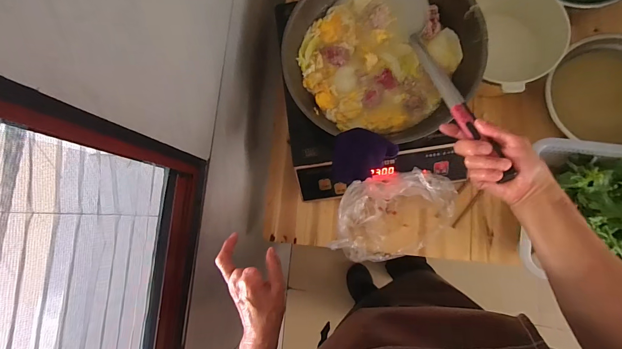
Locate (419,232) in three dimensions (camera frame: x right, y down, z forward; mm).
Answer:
(223, 119, 673)

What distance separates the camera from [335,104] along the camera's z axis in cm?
59.7

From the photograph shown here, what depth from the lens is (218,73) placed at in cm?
53.8

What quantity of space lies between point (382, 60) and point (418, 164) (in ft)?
0.678

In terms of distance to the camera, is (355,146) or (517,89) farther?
(517,89)

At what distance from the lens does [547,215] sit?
36.1 cm

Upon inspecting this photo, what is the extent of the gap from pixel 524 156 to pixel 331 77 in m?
0.348

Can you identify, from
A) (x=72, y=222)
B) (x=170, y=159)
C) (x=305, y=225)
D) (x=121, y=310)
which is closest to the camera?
(x=72, y=222)

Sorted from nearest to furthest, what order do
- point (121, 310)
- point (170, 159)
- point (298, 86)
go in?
point (121, 310) < point (170, 159) < point (298, 86)

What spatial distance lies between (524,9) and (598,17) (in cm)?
20.4

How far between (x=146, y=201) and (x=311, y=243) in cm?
36.6

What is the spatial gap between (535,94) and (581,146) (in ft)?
0.510

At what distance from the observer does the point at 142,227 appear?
420 mm

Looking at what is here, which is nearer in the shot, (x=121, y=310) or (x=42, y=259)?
(x=42, y=259)

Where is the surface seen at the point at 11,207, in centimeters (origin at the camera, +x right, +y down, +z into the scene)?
(-23.4, 2.6, 25.5)

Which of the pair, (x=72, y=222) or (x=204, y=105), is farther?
(x=204, y=105)

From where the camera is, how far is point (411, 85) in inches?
22.99

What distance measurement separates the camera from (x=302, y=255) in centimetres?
123.5

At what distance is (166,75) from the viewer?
1.342 ft

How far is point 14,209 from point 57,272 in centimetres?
7.7

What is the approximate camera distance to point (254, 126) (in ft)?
2.446

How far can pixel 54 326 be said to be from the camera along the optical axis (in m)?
0.302

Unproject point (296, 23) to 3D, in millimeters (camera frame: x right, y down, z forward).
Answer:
(-26, -272, 588)
